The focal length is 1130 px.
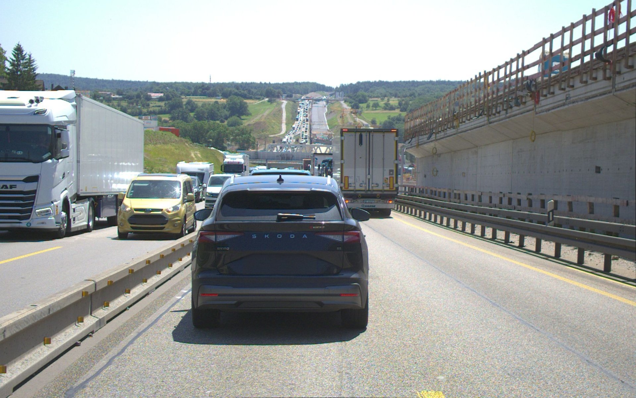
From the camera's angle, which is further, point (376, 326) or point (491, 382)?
point (376, 326)

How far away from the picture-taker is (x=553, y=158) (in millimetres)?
43440

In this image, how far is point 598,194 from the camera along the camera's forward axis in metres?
36.0

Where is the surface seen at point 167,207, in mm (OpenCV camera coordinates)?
(-4055, 341, 31024)

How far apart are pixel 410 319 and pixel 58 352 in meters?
4.63

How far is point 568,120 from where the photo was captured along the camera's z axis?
38148 millimetres

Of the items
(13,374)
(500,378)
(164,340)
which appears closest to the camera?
(13,374)

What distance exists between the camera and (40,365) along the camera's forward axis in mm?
8751

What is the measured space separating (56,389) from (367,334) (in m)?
3.99

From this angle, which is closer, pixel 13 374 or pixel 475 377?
pixel 13 374

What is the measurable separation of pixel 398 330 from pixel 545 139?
2937 centimetres

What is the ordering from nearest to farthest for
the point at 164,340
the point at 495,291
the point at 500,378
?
1. the point at 500,378
2. the point at 164,340
3. the point at 495,291

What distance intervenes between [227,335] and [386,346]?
5.49ft

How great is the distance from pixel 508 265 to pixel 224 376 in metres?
13.5

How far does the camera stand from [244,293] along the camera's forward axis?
10613 millimetres

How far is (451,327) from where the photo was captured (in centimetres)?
1207

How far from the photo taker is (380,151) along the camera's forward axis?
50774mm

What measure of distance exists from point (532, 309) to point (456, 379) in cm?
528

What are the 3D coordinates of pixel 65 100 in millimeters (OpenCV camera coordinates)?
(-6904, -2592, 31345)

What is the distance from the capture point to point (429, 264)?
70.5 ft

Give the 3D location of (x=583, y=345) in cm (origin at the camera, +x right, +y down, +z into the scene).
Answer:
(254, 142, 1075)

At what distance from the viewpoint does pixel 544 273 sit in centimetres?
1986
